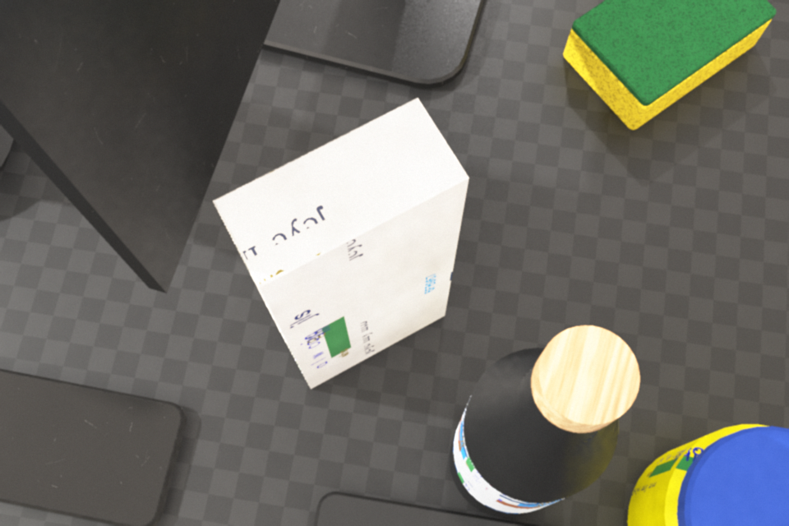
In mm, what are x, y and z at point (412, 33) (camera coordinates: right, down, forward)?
(12, -144, 561)

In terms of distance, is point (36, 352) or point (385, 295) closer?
point (385, 295)

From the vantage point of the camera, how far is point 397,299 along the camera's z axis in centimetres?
42.8

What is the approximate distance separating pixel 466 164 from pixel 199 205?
204 mm

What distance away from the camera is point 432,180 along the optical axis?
329 mm

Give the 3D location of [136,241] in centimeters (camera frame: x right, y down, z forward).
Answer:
(-9.5, -0.8, 32.9)

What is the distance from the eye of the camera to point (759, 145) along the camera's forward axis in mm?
546

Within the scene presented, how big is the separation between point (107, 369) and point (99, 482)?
0.063m

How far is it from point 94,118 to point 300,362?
19.3 cm

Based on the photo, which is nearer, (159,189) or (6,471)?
(159,189)

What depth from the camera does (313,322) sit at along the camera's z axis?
1.277 ft

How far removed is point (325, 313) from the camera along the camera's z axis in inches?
15.21

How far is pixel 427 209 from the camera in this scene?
33.8cm

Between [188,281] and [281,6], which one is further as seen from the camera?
[281,6]

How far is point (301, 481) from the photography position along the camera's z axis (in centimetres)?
48.4

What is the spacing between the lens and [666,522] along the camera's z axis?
0.403 metres

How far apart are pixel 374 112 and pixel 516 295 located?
0.144 metres
